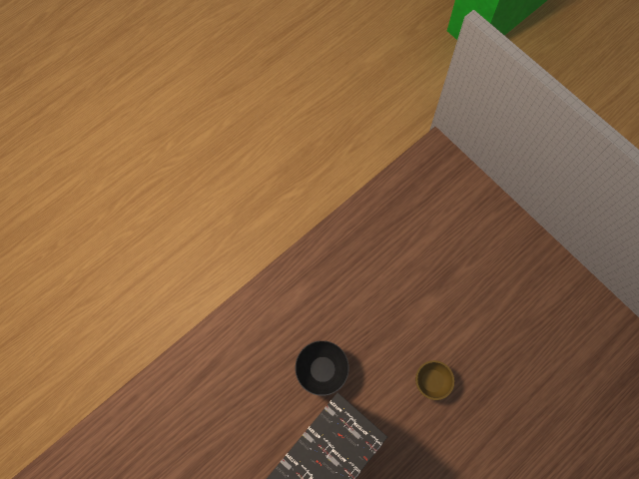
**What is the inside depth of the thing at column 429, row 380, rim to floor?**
roughly 0.026 metres

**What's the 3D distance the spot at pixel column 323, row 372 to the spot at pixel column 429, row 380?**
roughly 0.200 metres

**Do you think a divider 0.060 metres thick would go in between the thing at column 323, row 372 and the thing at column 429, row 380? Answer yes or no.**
yes

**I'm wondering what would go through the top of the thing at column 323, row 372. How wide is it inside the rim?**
roughly 0.096 metres

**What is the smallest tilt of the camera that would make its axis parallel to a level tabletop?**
roughly 73 deg

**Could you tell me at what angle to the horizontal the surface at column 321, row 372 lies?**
roughly 0 deg

